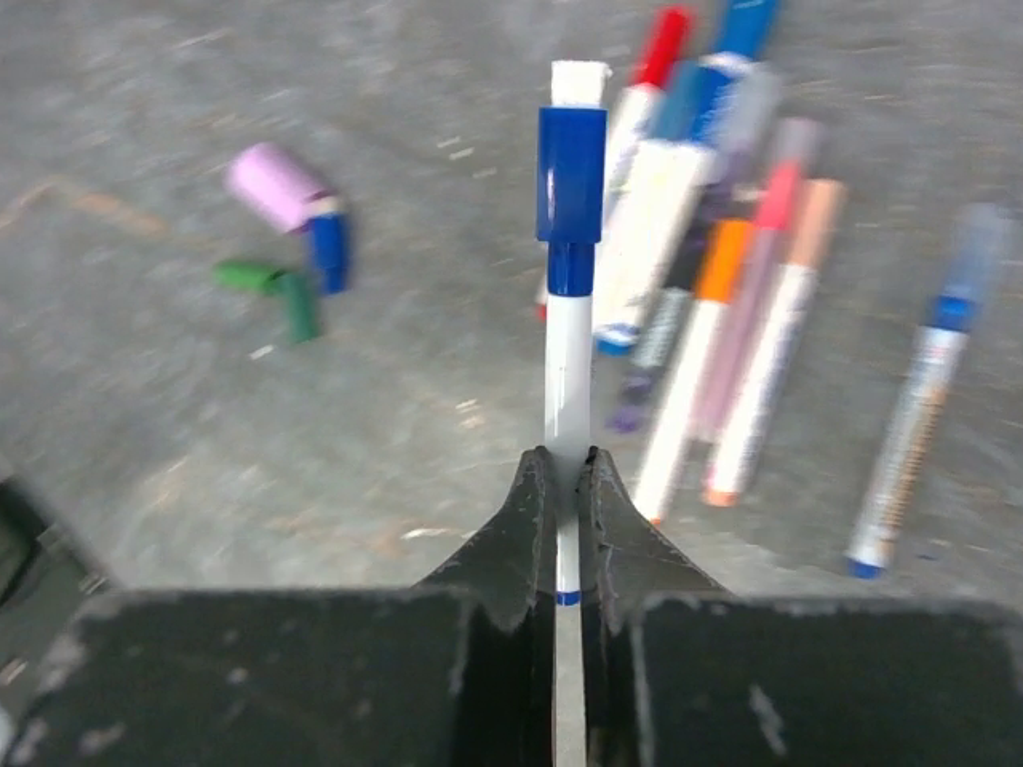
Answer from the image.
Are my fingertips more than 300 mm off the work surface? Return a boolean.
False

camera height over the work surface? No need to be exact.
267 mm

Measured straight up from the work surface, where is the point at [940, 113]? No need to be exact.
0 mm

